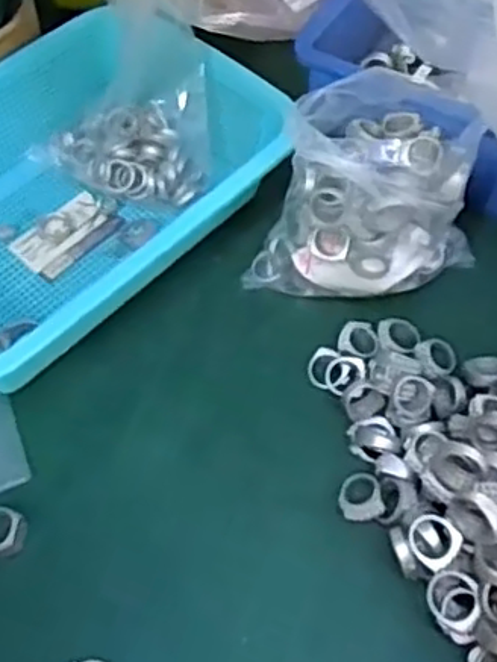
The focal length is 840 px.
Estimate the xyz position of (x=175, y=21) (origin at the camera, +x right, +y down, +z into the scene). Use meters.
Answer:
(-0.045, -0.192, 0.501)

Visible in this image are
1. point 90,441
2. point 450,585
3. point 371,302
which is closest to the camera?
point 450,585

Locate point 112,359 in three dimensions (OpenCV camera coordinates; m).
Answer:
(-0.081, 0.016, 0.502)

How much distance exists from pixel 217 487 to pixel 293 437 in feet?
0.161

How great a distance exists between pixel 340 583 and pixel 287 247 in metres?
0.186

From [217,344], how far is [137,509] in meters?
0.104

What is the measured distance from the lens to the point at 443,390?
1.577 feet

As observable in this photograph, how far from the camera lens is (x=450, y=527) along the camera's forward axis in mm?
422

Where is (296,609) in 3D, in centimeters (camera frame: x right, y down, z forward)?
(2.1, 13.0, 43.1)

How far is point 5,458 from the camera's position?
1.555 feet

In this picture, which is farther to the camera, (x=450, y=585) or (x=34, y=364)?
(x=34, y=364)

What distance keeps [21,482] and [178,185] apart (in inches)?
8.50

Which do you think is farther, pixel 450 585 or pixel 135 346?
pixel 135 346

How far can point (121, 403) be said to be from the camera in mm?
489

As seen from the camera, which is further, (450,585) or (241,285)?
(241,285)

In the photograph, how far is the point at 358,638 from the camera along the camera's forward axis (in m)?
0.422

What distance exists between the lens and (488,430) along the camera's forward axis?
1.420 ft

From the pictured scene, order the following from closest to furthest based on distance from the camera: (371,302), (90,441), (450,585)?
(450,585), (90,441), (371,302)

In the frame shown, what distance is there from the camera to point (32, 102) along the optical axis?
0.566 m

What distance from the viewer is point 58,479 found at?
46.7 centimetres

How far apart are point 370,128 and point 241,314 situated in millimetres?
137

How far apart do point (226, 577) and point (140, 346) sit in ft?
0.457

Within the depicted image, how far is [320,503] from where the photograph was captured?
45.8 centimetres
